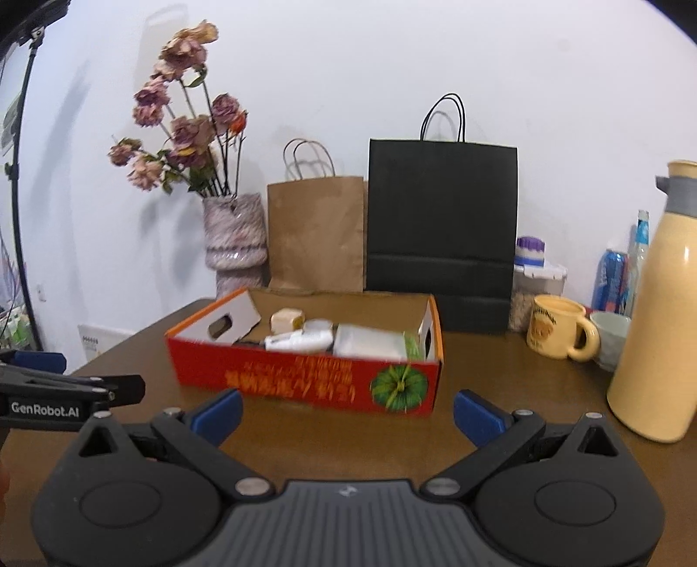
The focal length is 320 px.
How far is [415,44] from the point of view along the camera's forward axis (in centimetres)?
47.7

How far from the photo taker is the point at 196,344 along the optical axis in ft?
1.14

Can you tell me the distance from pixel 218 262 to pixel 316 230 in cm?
20.2

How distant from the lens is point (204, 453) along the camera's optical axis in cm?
6.6

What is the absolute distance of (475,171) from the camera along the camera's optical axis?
459mm

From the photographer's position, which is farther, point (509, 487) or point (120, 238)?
point (120, 238)

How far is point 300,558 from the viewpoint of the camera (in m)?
0.04

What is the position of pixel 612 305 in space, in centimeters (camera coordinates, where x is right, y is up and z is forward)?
(54.7, 2.0, 51.2)

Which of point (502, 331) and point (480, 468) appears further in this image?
point (502, 331)

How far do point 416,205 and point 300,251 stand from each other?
24.0 centimetres

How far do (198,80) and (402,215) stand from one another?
40.2 cm

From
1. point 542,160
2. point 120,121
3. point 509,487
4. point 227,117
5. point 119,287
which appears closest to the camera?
point 509,487

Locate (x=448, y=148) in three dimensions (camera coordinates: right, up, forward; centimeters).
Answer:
(16.0, 27.0, 46.0)

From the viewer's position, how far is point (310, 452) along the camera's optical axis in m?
0.28

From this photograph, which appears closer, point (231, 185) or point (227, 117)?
point (227, 117)

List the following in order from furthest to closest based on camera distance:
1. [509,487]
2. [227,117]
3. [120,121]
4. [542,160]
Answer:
1. [120,121]
2. [542,160]
3. [227,117]
4. [509,487]

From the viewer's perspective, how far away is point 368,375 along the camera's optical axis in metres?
0.32

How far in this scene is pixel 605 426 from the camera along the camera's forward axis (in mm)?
68

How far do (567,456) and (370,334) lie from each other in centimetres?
33.0

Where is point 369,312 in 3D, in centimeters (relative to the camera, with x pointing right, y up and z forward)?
(3.1, 0.5, 53.4)

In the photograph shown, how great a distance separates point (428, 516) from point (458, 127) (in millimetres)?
612

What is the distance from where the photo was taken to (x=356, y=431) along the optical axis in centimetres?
31.1

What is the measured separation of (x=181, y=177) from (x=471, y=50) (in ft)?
2.11
